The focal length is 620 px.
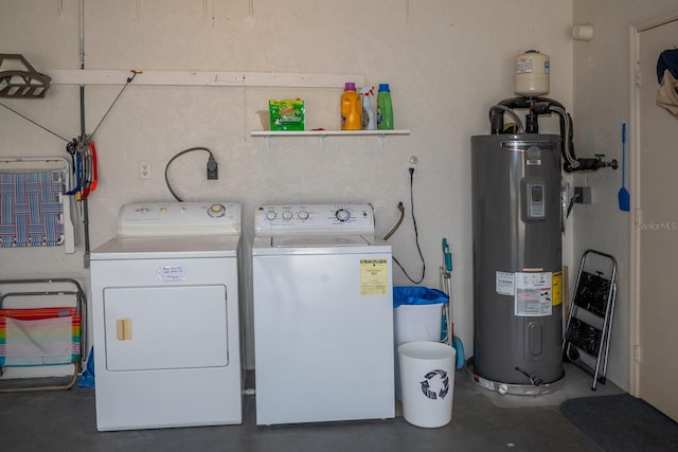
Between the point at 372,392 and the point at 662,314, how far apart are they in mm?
1573

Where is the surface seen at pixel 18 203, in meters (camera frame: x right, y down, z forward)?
(-1.91, -0.13, 3.67)

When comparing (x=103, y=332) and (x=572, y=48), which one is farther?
(x=572, y=48)

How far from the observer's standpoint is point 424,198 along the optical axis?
13.1 feet

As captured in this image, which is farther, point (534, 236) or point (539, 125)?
point (539, 125)

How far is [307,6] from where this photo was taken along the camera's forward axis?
383 cm

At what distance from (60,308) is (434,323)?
7.38 ft

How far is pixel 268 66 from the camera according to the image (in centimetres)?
382

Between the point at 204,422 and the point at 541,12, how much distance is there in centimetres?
324

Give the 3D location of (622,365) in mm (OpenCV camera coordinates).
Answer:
(1640, 810, 3561)

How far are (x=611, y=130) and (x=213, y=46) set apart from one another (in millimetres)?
2437

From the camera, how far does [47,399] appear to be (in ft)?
11.5

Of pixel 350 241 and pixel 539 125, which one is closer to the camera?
pixel 350 241

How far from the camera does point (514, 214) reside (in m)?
3.45

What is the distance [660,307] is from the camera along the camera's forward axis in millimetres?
3232

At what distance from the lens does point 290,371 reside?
10.1 ft

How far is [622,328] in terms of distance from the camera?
11.6 ft

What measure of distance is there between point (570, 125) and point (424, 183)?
3.10 ft

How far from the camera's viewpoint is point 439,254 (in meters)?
4.04

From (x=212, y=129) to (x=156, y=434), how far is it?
5.94 ft

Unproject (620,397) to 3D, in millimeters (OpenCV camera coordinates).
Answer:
(1572, 959, 3438)
